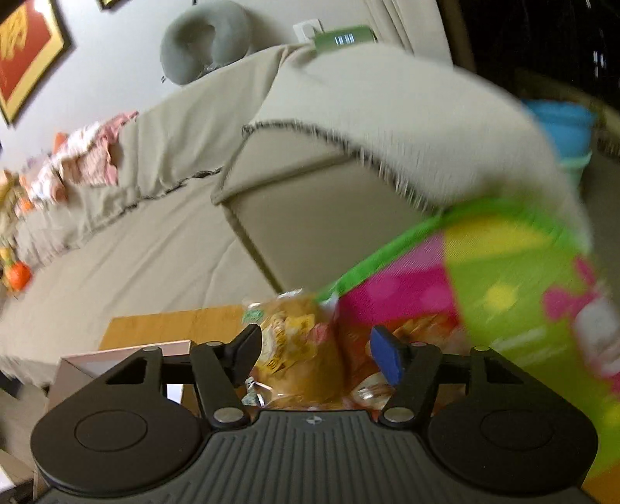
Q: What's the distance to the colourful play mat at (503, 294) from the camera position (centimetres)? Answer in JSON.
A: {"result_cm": 17.8}
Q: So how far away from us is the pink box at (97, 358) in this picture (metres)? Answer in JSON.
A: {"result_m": 0.178}
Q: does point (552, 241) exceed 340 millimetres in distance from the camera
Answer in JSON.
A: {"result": false}
